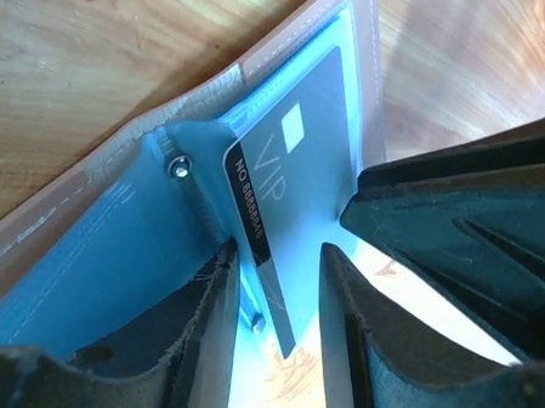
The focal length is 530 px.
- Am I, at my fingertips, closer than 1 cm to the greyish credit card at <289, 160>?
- no
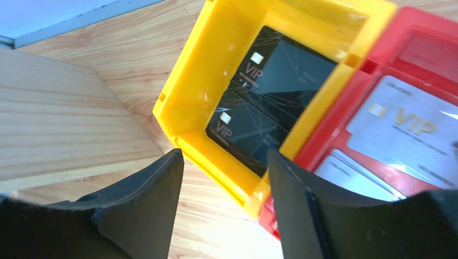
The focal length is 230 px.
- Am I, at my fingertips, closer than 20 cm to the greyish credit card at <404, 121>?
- yes
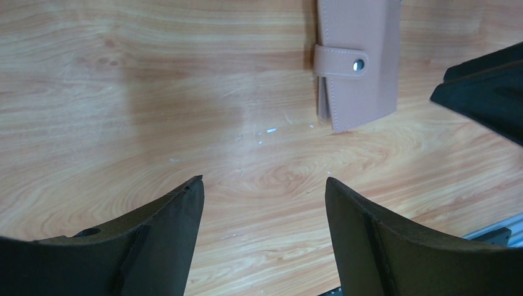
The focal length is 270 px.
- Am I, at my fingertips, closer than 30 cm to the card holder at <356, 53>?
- yes
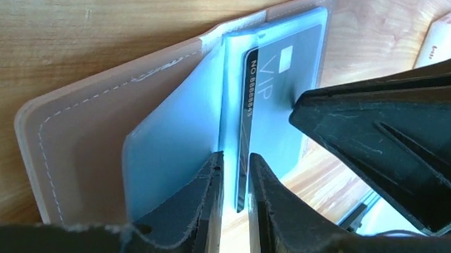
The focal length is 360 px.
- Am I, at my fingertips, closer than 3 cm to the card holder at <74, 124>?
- no
